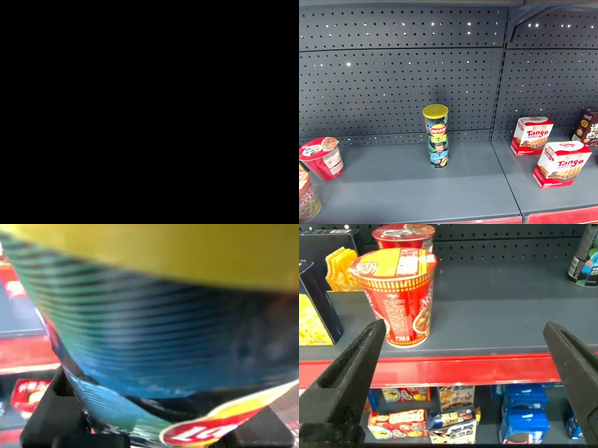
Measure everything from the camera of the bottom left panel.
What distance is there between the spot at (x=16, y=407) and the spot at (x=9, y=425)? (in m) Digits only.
0.091

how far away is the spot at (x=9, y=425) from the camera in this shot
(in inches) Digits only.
21.7

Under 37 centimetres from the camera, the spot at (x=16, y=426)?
No.

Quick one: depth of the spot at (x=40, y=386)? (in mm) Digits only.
510

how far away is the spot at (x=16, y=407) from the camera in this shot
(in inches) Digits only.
19.8

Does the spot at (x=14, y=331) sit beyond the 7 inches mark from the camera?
Yes.

